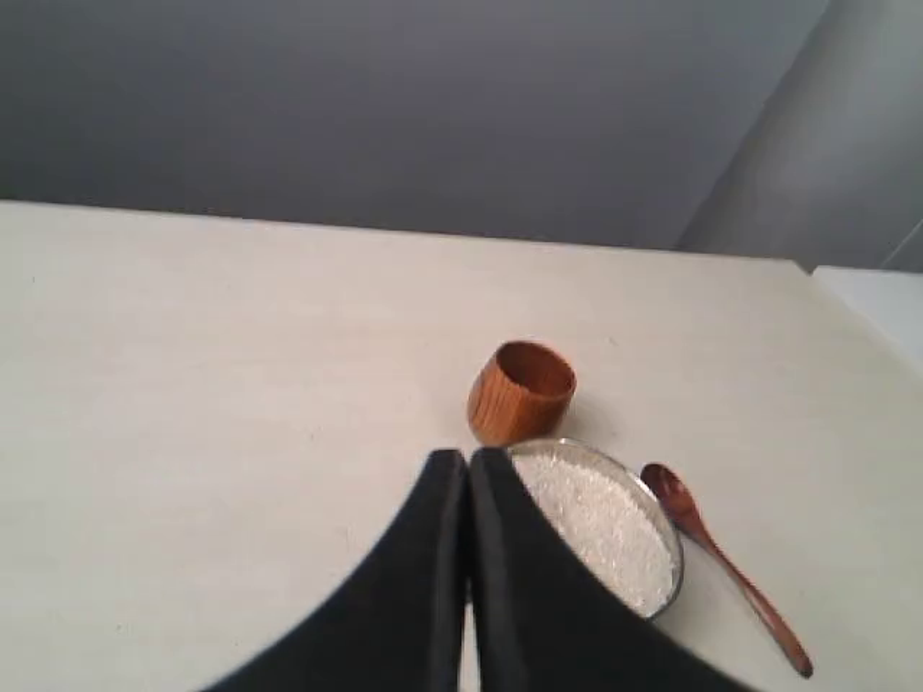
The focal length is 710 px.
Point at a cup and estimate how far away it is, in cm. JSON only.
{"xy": [521, 395], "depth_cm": 52.6}
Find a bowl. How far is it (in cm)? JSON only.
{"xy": [566, 450], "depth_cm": 51.8}
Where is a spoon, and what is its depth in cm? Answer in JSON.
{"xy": [678, 500], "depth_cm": 58.7}
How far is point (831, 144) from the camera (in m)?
1.427
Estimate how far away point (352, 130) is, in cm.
98.9
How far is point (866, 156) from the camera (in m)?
1.466
